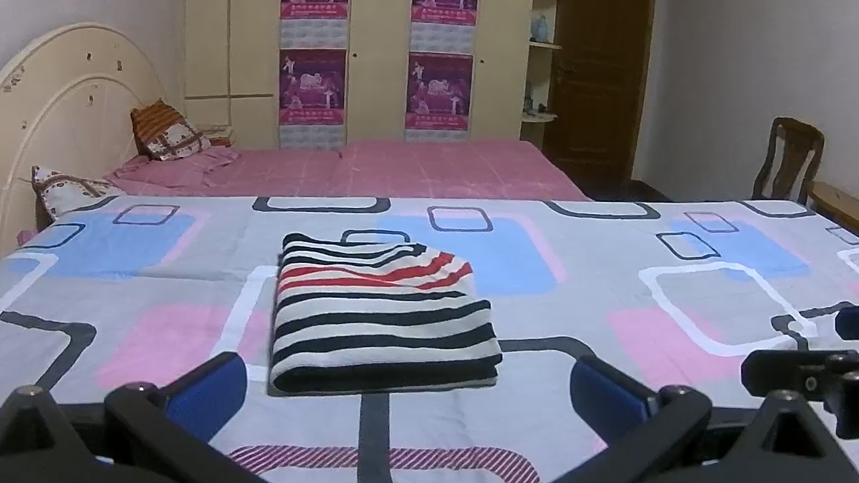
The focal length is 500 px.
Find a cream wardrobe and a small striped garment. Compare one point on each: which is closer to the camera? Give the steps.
Cream wardrobe: at (369, 6), depth: about 268.4 cm
Small striped garment: at (382, 313), depth: about 51.1 cm
Compare the depths: 51.1 < 268.4
Closer: small striped garment
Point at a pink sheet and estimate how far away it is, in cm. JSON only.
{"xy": [395, 166], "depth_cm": 206.5}
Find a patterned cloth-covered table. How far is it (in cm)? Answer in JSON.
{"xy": [556, 333], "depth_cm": 57.4}
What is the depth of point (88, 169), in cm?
154.5
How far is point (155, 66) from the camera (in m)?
2.20
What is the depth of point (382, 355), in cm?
46.2
